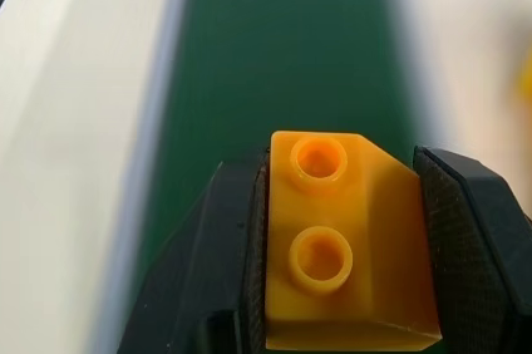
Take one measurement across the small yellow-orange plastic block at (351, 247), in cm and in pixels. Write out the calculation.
Actual size ≈ 4.0 cm
Endpoints: (351, 134), (351, 349)
Size in the image = 349 − 134 = 215 px
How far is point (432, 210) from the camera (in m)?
0.09
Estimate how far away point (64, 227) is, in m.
0.21
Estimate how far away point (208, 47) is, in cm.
17.1
